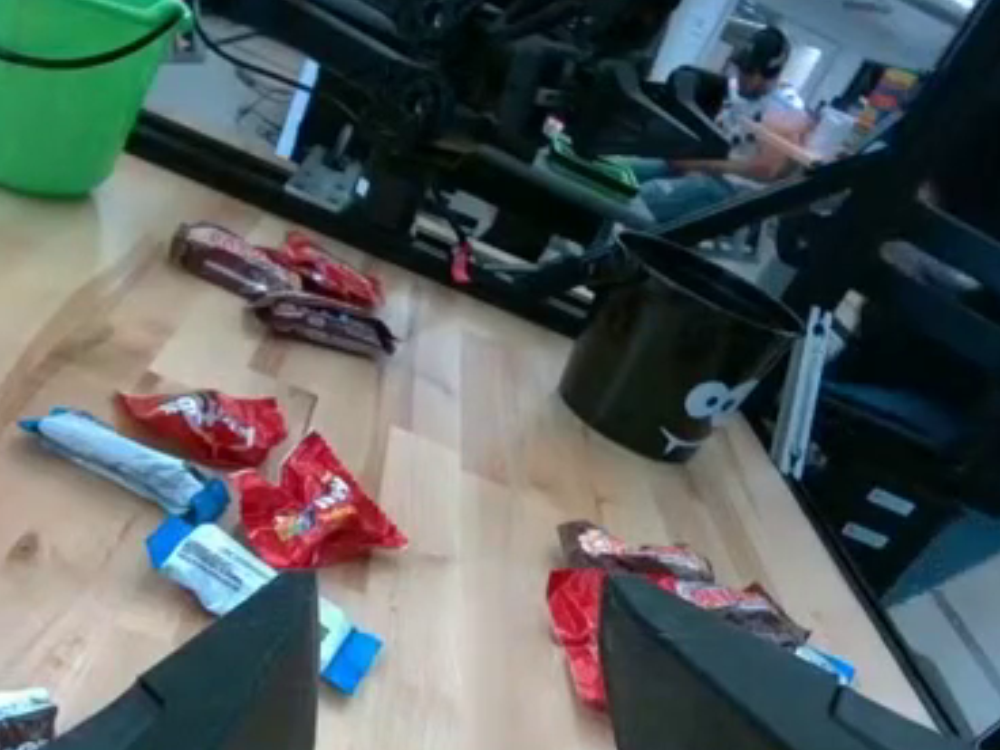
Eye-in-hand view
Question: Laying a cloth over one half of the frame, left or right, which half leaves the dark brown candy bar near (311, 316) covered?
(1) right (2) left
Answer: 2

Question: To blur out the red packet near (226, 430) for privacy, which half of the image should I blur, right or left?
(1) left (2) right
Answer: 1

